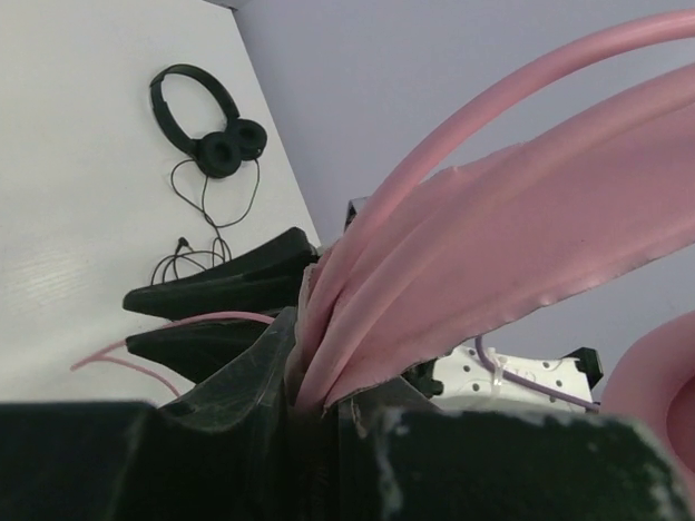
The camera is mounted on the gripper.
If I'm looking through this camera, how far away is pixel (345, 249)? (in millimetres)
102 mm

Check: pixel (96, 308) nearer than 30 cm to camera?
no

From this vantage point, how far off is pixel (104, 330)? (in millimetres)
515 mm

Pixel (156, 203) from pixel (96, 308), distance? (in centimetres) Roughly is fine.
17 cm

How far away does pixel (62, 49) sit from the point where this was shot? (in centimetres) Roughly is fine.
57 cm

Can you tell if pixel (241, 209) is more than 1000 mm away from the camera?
no

